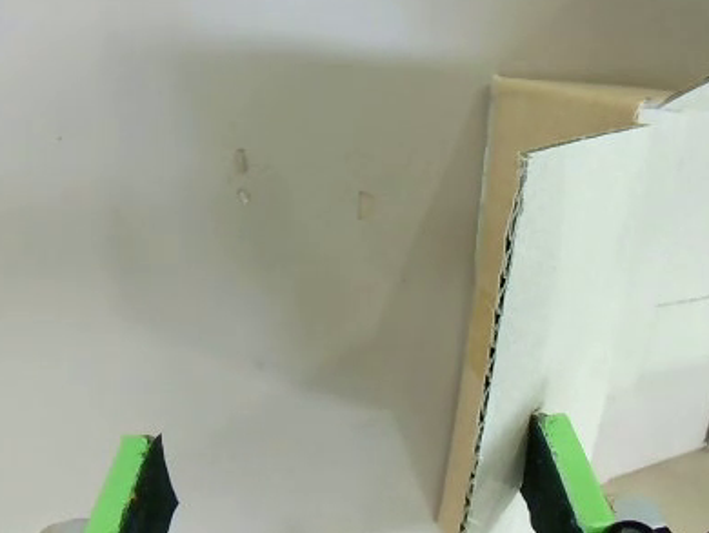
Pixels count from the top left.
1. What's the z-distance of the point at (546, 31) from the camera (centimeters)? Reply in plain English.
The range from the camera to the point at (546, 31) is 28.1 cm.
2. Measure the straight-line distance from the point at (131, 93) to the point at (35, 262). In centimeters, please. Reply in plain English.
Straight-line distance, the point at (131, 93) to the point at (35, 262): 7.9 cm.
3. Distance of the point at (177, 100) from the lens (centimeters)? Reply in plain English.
The range from the camera to the point at (177, 100) is 25.3 cm.
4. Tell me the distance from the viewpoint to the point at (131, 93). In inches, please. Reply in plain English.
From the viewpoint of this photo, the point at (131, 93) is 9.6 in away.
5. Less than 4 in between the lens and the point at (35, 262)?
no
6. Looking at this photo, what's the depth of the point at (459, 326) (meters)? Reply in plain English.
From where the picture was taken, the point at (459, 326) is about 0.322 m away.
